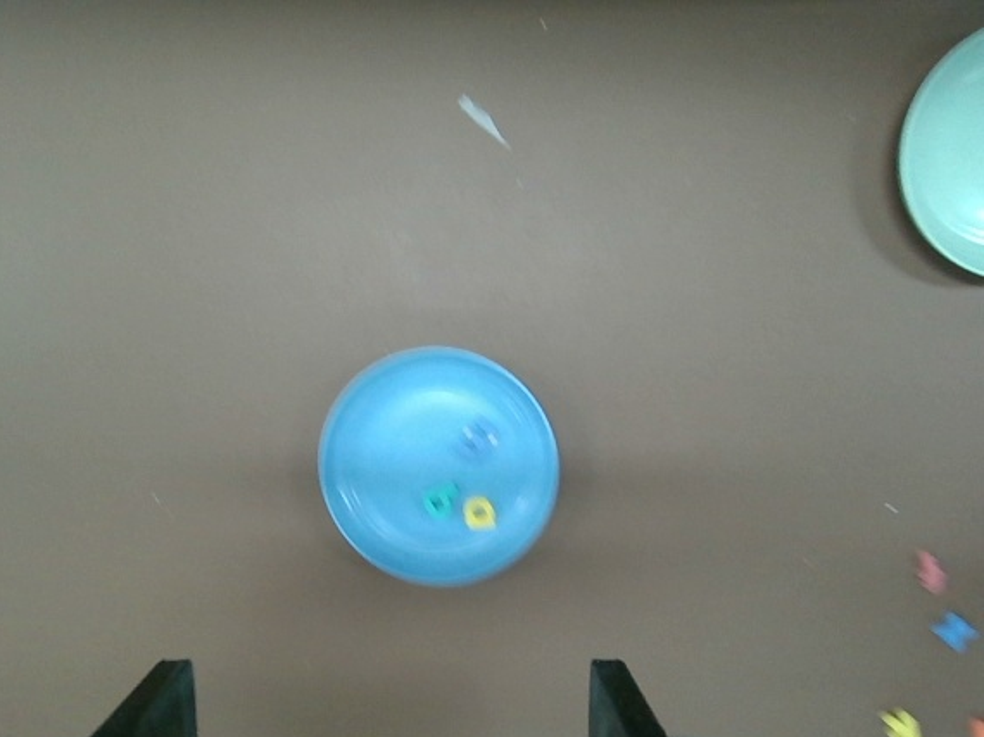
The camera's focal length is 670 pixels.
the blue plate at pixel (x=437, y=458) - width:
19.4 centimeters
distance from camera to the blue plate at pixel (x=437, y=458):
57.1 centimeters
